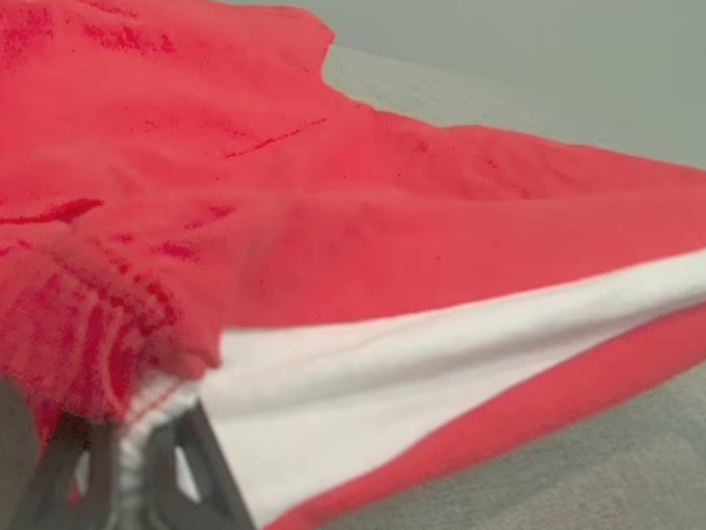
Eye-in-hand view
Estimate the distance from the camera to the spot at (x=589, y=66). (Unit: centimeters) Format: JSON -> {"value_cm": 111.2}
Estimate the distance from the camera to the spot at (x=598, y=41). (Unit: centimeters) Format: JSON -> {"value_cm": 108.3}
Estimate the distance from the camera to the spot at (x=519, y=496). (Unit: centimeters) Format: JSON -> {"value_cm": 26.5}
